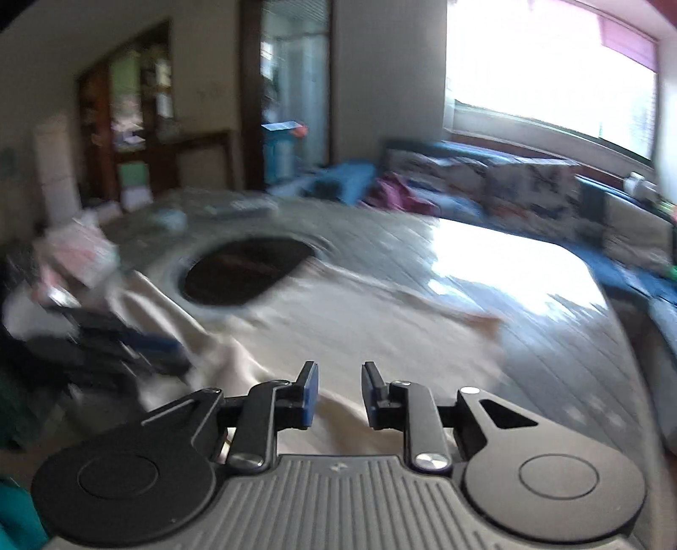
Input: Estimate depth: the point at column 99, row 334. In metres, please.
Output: 0.21 metres
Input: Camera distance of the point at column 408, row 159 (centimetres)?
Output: 179 centimetres
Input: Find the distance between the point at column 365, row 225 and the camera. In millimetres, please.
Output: 635 millimetres
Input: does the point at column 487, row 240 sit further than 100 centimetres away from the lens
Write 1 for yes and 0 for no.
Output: 0
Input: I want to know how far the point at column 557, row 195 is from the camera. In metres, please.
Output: 1.49 metres
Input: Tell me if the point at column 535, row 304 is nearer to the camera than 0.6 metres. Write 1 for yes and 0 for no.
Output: 1
